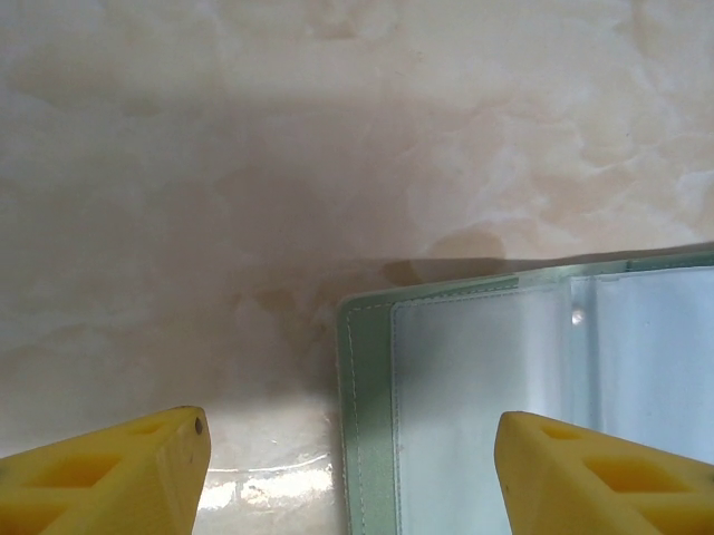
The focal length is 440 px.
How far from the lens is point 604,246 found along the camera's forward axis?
0.14m

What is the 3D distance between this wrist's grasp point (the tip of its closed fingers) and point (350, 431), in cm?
3.7

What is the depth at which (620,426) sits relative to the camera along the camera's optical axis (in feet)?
0.49

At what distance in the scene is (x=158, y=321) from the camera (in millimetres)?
115

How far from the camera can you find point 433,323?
0.13 meters

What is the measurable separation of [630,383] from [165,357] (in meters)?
0.15

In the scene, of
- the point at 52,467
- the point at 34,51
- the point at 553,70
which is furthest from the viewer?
the point at 553,70

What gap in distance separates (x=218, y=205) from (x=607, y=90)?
12.8cm

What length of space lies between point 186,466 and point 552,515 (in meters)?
0.07

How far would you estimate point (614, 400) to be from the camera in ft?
0.49

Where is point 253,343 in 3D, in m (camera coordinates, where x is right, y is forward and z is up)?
(-0.026, 0.121, -0.020)

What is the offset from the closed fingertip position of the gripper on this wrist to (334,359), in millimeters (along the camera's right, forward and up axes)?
(-5, 33, 9)

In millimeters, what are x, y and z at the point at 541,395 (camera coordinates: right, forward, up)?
(62, 142, -40)

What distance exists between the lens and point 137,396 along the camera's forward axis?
115 millimetres

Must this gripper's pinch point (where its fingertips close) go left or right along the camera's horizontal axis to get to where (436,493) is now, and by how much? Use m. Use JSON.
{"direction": "right", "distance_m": 0.026}

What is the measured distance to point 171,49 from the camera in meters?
0.11

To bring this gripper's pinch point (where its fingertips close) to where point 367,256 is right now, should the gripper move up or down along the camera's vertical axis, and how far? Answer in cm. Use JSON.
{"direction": "up", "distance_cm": 3.8}

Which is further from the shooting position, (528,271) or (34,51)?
(528,271)

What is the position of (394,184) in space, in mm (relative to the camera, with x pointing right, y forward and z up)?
(13, 127, 25)

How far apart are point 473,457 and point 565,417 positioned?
0.04 m

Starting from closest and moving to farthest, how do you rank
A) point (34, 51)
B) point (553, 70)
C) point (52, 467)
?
point (52, 467) → point (34, 51) → point (553, 70)

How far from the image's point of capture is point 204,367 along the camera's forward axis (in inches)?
4.67

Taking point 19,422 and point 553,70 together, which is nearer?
point 19,422

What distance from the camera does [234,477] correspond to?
0.12m

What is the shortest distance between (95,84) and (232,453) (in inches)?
4.06

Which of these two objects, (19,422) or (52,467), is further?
(19,422)

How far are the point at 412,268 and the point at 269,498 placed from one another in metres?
0.08
